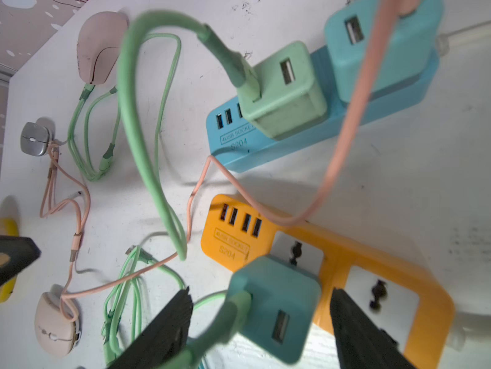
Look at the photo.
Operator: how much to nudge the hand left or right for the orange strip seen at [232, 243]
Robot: For the orange strip seen at [232, 243]: 0.023m left.
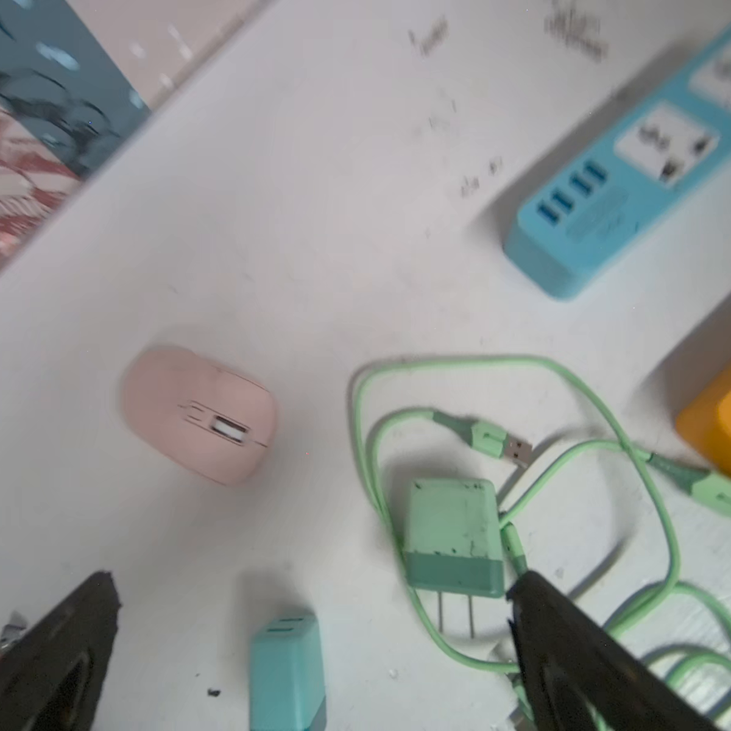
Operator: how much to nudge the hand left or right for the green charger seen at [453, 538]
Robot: For the green charger seen at [453, 538]: 0.064m right.
